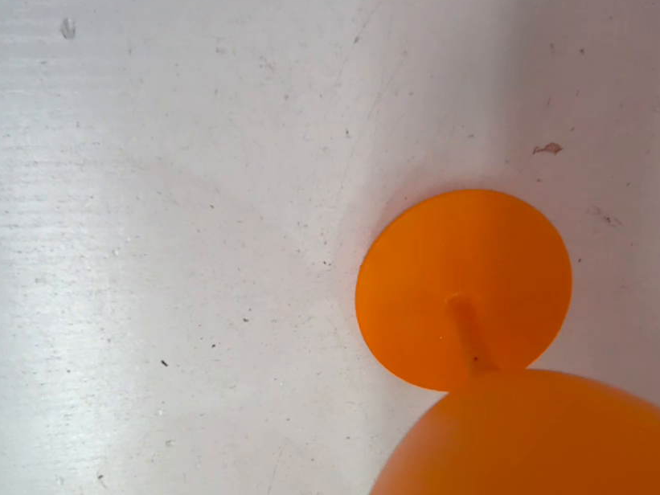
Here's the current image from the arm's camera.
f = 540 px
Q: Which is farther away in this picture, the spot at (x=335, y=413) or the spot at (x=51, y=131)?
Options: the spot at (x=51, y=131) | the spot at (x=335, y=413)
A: the spot at (x=335, y=413)
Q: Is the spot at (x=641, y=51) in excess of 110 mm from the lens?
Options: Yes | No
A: Yes
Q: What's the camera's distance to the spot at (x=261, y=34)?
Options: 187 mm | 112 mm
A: 187 mm
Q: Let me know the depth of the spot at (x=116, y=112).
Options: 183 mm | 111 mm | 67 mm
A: 183 mm
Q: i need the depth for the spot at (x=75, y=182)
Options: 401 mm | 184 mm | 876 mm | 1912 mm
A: 184 mm
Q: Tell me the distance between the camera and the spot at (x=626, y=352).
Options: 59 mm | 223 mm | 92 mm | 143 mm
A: 223 mm
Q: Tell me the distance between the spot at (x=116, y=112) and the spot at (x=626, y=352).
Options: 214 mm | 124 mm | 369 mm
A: 214 mm
